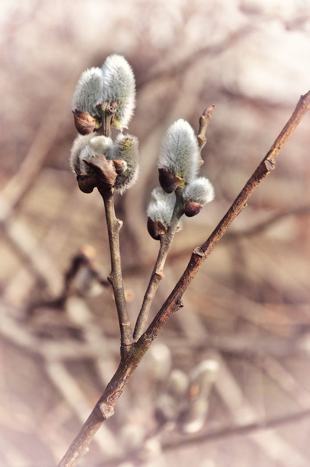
Estimate the bare twig at (168, 237)'s real width, not how big it looks in the image. [centimeters] 0.3 cm
Width across the catkin cluster at (89, 123), please. [centimeters] 1.7 cm
Before I do anything, I need to know how wide the hairy bud at (119, 88) is. [centimeters] 0.9 cm
longest dimension the willow branch at (174, 295)
[centimeters] 11.6 cm
